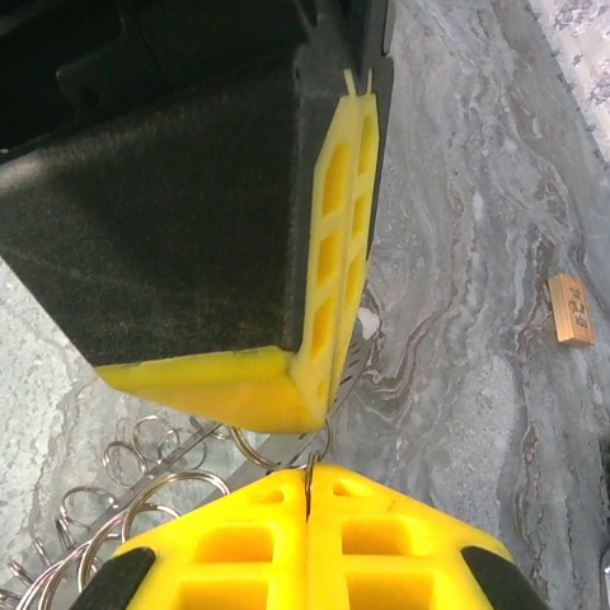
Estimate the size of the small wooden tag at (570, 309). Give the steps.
True size: about 6.2 cm
Edges: (563, 273), (577, 343)
Apparent size = sqrt((577 - 563)^2 + (343 - 273)^2) = 71 px
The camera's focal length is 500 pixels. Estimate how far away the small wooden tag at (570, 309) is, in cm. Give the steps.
Distance = focal length * true size / apparent size = 500 * 6.2 / 71 = 43.7 cm
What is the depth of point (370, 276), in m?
0.34
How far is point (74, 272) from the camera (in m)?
0.07
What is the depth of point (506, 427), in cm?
34.6
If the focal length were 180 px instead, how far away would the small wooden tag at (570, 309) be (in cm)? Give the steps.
Distance = focal length * true size / apparent size = 180 * 6.2 / 71 = 15.7 cm
